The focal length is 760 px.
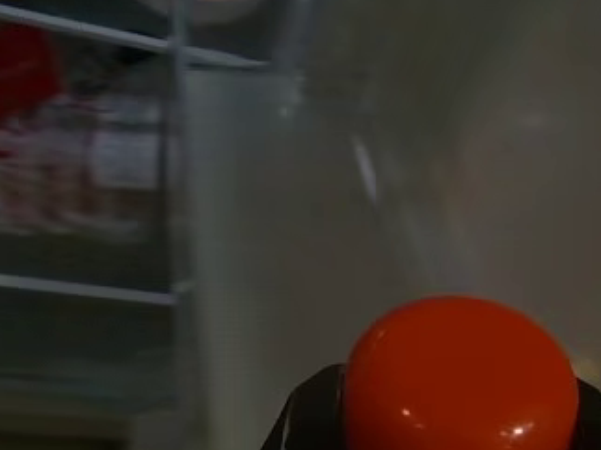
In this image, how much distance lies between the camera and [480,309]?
8.7 centimetres

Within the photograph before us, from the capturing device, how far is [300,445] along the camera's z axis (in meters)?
0.079

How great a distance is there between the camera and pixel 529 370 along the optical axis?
79 millimetres

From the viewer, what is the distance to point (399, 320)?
0.282ft

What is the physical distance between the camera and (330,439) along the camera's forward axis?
0.078 metres
